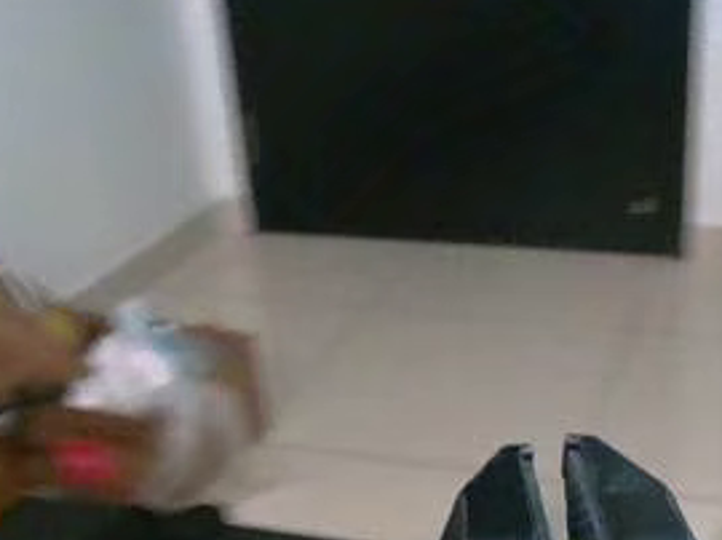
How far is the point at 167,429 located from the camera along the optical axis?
1376 mm

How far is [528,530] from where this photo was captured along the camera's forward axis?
8.7 cm

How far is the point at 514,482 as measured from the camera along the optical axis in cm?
9.9

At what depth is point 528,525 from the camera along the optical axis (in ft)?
0.291
